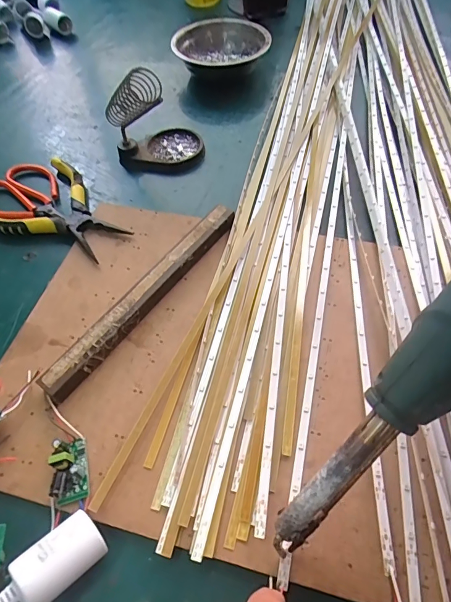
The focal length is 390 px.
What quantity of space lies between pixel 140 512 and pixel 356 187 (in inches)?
12.97

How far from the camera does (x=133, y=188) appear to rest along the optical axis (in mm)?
409

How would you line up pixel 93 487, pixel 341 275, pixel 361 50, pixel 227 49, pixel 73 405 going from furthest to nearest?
pixel 227 49, pixel 361 50, pixel 341 275, pixel 73 405, pixel 93 487

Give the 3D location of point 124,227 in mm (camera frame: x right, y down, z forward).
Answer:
(-98, -71, 375)

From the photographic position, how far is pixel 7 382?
0.954 ft

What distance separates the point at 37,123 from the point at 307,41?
1.194 feet

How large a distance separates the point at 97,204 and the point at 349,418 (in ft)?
1.014

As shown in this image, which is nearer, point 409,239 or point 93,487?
point 93,487

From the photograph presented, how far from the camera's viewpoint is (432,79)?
17.00 inches

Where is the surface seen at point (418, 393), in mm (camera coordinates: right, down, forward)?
(83, 40, 168)

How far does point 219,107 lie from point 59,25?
0.333 m

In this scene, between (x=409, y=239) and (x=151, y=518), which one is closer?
(x=151, y=518)

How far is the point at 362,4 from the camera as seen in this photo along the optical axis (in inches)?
19.82

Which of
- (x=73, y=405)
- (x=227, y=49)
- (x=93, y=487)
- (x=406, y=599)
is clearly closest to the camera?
(x=406, y=599)

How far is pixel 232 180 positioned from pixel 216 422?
0.844ft

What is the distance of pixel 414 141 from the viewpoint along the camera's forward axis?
1.285 ft

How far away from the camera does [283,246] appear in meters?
0.345

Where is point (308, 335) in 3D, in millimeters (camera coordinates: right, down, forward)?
(64, 27, 301)

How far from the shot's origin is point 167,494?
23.9cm

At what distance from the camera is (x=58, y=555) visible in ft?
0.673

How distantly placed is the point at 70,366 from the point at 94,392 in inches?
1.02

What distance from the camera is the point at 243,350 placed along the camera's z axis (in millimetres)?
290

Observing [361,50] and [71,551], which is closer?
[71,551]
